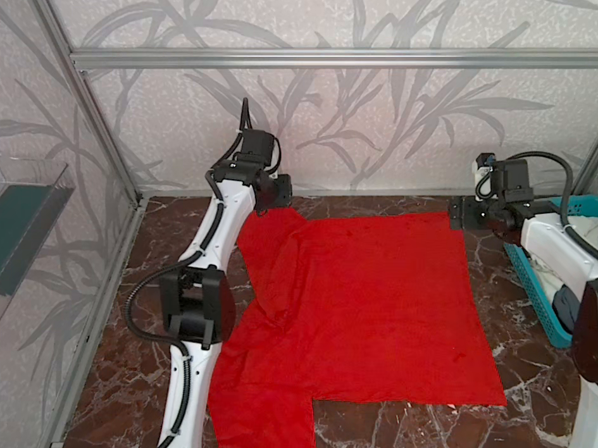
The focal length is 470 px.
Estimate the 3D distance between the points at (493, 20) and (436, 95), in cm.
19.5
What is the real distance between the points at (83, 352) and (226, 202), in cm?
52.9
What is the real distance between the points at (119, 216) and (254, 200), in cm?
62.4
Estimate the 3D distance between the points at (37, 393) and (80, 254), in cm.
30.5
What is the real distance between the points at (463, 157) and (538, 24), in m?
0.360
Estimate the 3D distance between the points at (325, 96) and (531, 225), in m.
0.573
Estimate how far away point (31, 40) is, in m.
0.878
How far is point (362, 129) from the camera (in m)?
1.145
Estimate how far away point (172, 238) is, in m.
1.150
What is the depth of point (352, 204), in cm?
123.2
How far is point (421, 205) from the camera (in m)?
1.225
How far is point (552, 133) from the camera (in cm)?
115.7
